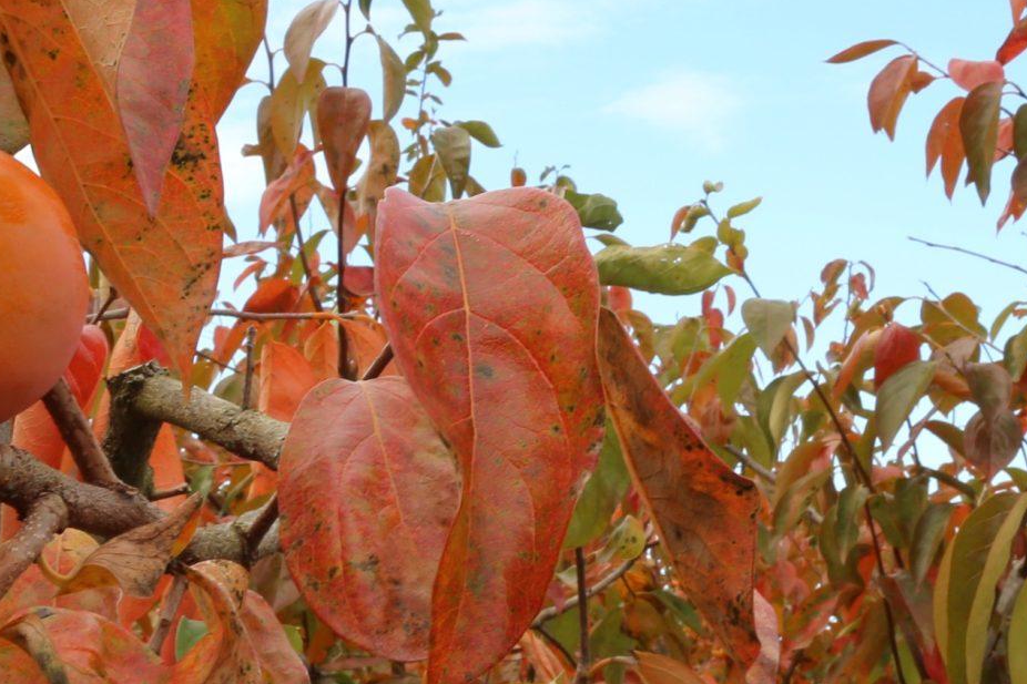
Range to the red leaf at [497, 396] in cm? Roughly is fine. Format: JSON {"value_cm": 50}
